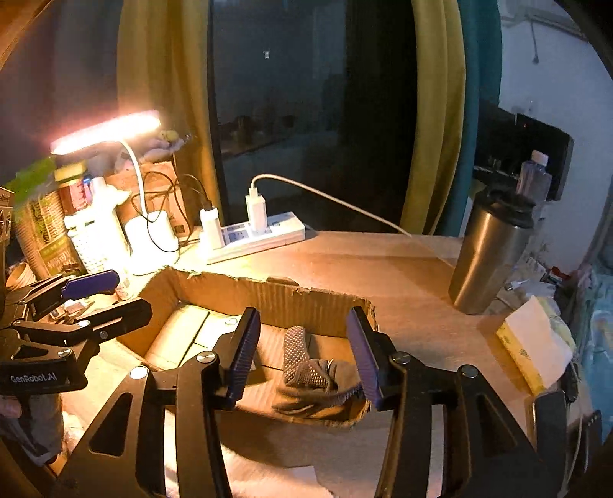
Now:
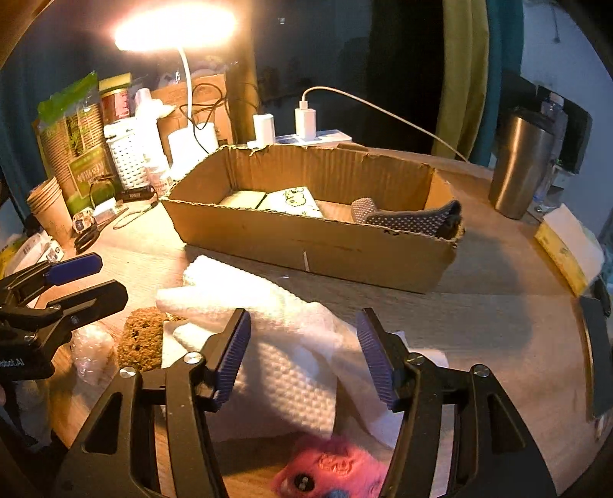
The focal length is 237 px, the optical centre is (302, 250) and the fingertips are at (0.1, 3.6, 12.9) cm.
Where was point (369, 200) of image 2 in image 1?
[301, 332]
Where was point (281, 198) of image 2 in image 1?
[219, 324]
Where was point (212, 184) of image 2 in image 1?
[158, 304]
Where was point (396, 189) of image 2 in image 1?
[330, 320]
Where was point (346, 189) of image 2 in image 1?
[280, 316]
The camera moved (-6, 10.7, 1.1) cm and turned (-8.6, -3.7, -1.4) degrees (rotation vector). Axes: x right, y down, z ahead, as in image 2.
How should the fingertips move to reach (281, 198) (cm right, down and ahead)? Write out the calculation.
Match in image 1: (219, 324)
Lens distortion: too large to triangulate
Estimated depth ~ 24.6 cm
Right of the camera ~ -2.3 cm
Down from the camera ~ -5.5 cm
From the fingertips = (right, down, depth) - fingertips = (-2.3, -5.5, 24.6) - (0.1, 3.6, 12.9) = (-2.4, -9.1, 11.7) cm
Between the fingers? no
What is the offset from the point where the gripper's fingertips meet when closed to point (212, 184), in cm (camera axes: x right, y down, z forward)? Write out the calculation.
Match in image 1: (158, 304)
Lens distortion: too large to triangulate
Estimated depth ~ 27.0 cm
Right of the camera ~ -11.2 cm
Down from the camera ~ -8.1 cm
From the fingertips = (right, down, depth) - fingertips = (-11.2, -8.1, 27.0) - (0.1, 3.6, 12.9) = (-11.3, -11.7, 14.1) cm
Between the fingers? no
